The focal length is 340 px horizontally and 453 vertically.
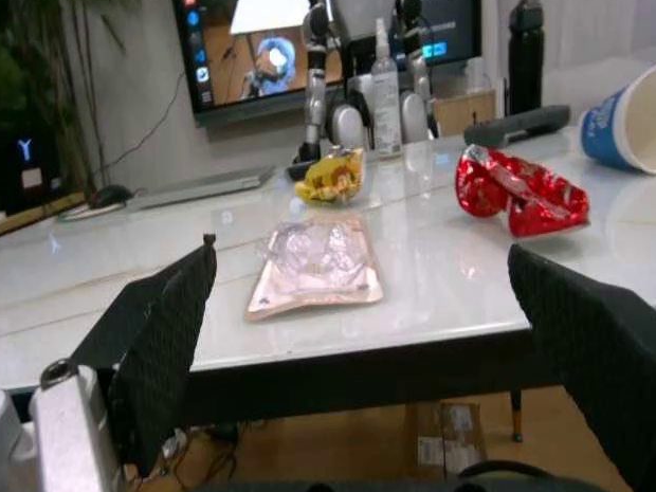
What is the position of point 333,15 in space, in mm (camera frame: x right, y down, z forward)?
(17, -513, 1016)

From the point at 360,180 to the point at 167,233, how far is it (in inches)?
11.98

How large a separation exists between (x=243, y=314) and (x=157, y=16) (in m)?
2.651

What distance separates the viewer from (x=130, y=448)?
76 mm

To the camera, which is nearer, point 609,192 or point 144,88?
point 609,192

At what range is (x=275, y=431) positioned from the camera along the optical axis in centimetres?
133.4

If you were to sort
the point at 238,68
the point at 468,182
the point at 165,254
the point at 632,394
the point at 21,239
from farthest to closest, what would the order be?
the point at 238,68 → the point at 21,239 → the point at 165,254 → the point at 468,182 → the point at 632,394

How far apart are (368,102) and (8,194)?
1.454 meters

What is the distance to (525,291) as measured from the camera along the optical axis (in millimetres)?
111

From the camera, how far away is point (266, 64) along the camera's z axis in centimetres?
232.5

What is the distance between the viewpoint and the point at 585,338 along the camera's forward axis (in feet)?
0.285

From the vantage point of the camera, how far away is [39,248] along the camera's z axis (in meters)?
0.598

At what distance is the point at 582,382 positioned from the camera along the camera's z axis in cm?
8.9

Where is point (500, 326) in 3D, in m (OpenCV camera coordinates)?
(0.105, 0.037, 0.208)

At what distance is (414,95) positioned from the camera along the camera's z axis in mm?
1093

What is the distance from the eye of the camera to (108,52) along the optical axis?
7.887 ft

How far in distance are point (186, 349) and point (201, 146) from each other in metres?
2.666

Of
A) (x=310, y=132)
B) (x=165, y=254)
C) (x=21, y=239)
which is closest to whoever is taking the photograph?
(x=165, y=254)

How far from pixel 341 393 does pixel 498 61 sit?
2296 mm

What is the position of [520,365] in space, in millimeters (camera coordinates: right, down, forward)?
(122, 57, 217)

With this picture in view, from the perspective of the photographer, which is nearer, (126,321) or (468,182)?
(126,321)

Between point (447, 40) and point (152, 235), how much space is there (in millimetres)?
2223
